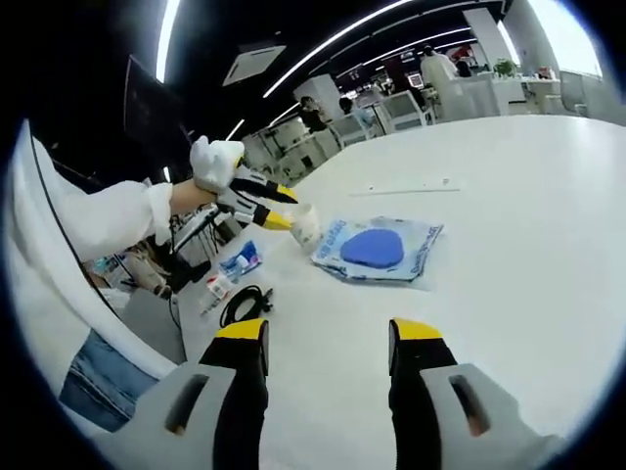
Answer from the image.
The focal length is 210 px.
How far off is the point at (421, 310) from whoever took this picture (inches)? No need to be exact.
Close to 8 in.
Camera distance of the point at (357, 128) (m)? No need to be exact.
Around 2.74 m.
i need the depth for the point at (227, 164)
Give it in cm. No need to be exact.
The depth is 26 cm.
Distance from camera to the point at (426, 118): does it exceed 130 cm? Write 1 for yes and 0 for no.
1
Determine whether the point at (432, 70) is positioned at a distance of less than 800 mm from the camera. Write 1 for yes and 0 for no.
0
